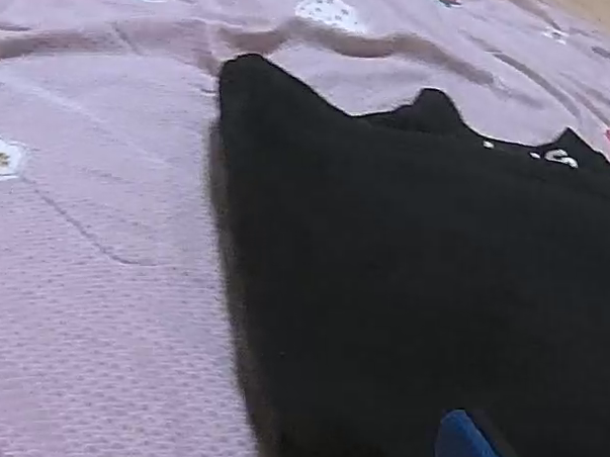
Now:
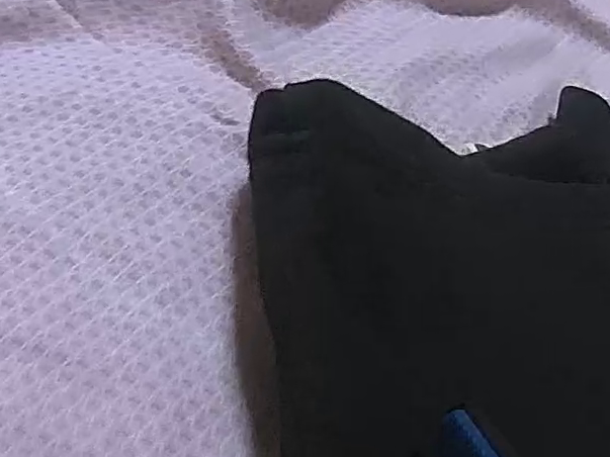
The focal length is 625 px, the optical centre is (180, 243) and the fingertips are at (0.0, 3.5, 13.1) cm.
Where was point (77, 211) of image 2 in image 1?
[127, 124]
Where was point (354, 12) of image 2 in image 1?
[286, 50]
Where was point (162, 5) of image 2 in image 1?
[173, 37]
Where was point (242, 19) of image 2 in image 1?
[218, 45]
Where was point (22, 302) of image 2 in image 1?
[99, 158]
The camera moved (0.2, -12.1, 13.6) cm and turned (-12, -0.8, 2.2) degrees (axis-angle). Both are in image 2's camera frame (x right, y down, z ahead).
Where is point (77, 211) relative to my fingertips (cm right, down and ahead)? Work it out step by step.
In image 1: (127, 124)
Lens distortion: small
Corrected for the turn = (127, 124) rotated by (12, 0.8, -2.2) degrees = (125, -17)
Shift in y = -17 − 211 = -228 px
Pixels from centre = -17 − 243 = -260 px
Depth = (focal length × move down − pixels from centre × move ahead) ÷ shift = (625 × (-12.1) − (-260) × 13.6) ÷ (-228) = (-7562.5 − (-3536)) ÷ (-228) = -4026.5 ÷ (-228) = 17.7 cm
Right of the camera = (x − centre x) × depth ÷ focal length = (77 − 180) × 17.7 ÷ 625 = -2.9 cm
Down from the camera = (y − centre y) × depth ÷ focal length = (211 − 243) × 17.7 ÷ 625 = -0.9 cm
Offset = (right, down, depth) − fingertips = (-2.9, -0.9, 17.7) − (0.0, 3.5, 13.1) = (-2.9, -4.4, 4.6) cm
Between the fingers? no
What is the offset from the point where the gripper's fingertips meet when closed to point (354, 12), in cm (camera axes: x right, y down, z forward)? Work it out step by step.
In image 1: (286, 50)
Lens distortion: noticeable, but triangulation still works here
Corrected for the turn = (286, 50) rotated by (12, 0.8, -2.2) degrees = (295, -111)
Shift in y = -111 − 12 = -123 px
Pixels from centre = -111 − 243 = -354 px
Depth = (focal length × move down − pixels from centre × move ahead) ÷ shift = (625 × (-12.1) − (-354) × 13.6) ÷ (-123) = (-7562.5 − (-4814.4)) ÷ (-123) = -2748.1 ÷ (-123) = 22.3 cm
Right of the camera ≈ 6.8 cm
Down from the camera ≈ -8.9 cm
Offset = (right, down, depth) − fingertips = (6.8, -8.9, 22.3) − (0.0, 3.5, 13.1) = (6.8, -12.4, 9.2) cm
Between the fingers? no
